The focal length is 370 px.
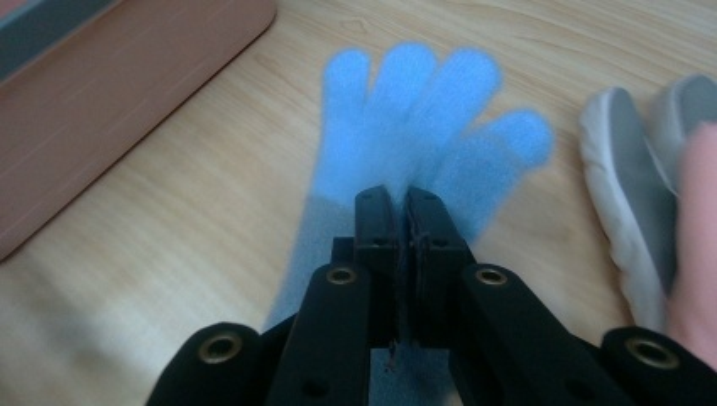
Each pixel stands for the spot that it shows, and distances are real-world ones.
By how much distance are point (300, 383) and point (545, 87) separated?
22.3cm

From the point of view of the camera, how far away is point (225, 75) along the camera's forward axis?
0.237 metres

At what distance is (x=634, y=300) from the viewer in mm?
145

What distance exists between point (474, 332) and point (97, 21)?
0.194 metres

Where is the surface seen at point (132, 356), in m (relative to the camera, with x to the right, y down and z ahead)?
(-0.103, 0.070, 0.167)

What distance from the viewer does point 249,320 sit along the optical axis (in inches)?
6.67

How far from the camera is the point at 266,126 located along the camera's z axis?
0.217m

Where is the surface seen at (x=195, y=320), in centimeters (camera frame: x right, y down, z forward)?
(-7.6, 5.5, 17.1)

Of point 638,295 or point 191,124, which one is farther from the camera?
point 191,124

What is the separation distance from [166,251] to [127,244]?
23mm

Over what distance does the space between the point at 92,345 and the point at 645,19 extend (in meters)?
0.360

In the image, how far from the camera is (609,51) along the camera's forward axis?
22.1cm

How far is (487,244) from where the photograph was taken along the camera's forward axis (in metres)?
0.176

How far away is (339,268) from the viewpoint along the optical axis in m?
0.075

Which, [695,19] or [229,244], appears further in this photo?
[695,19]

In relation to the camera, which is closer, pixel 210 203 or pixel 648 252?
pixel 648 252

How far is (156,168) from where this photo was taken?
210 millimetres

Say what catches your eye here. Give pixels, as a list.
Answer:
- light blue fleece glove [406, 127]
